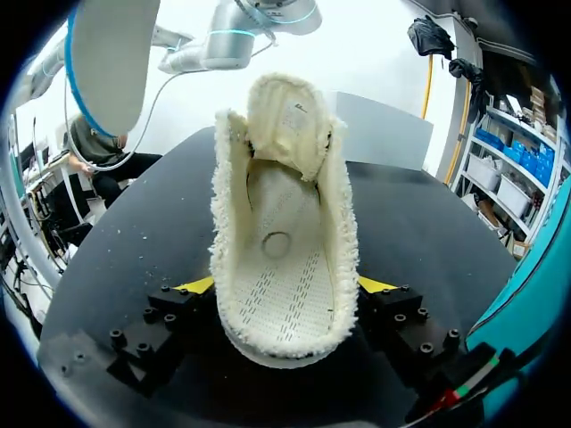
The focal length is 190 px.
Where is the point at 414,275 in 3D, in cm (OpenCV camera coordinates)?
(11.4, 5.7, 13.3)

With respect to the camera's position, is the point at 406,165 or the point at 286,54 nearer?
the point at 406,165

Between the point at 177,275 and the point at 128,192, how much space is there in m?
0.20

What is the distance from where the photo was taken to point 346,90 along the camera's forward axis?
131.3cm

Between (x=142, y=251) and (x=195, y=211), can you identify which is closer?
(x=142, y=251)

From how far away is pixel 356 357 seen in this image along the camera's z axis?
0.08 m

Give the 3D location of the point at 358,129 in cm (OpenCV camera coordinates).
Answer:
(14.1, -16.5, 33.0)

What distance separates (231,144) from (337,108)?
0.935ft

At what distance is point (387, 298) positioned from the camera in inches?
2.83

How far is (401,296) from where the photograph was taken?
0.229 feet

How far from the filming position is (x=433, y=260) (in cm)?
14.8

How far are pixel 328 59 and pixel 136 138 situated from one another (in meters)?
1.89

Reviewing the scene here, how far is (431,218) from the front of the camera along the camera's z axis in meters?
0.22

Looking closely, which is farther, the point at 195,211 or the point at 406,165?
the point at 406,165

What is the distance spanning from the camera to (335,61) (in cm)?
115.2

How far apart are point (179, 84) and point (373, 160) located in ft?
5.37

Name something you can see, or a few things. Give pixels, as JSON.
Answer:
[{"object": "shoe", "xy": [285, 267]}]

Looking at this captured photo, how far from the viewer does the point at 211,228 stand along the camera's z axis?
0.16m
